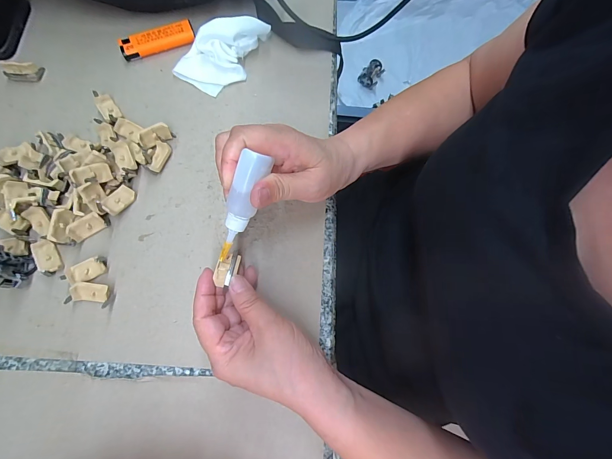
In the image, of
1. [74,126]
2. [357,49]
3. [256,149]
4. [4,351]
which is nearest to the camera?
[256,149]

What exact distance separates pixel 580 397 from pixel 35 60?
533 mm

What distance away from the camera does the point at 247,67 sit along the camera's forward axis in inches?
13.25

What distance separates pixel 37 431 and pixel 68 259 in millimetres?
145

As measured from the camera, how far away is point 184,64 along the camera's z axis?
32.8 centimetres

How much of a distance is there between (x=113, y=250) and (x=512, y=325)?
32.2 centimetres

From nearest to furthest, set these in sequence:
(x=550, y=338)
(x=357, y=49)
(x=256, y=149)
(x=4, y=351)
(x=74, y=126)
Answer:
1. (x=550, y=338)
2. (x=256, y=149)
3. (x=4, y=351)
4. (x=74, y=126)
5. (x=357, y=49)

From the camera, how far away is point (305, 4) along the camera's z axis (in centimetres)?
36.8

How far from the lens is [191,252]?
28.8 centimetres

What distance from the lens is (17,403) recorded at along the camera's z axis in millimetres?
251

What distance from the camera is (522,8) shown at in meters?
0.660

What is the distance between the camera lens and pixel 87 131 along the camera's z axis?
314 mm

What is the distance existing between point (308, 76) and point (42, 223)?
0.309m

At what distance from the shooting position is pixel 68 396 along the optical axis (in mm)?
252

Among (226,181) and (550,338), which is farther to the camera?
(226,181)

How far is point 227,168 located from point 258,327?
0.118 metres

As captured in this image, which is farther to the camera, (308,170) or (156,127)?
(156,127)

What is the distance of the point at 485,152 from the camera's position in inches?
7.71

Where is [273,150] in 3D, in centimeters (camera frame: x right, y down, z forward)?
(-2.4, -5.7, 22.0)

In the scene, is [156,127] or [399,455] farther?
[156,127]

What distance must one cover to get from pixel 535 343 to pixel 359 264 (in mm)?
242

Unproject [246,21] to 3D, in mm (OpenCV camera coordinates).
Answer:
(-63, -219, 321)

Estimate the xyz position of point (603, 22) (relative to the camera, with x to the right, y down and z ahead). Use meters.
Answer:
(0.146, -0.102, 0.154)
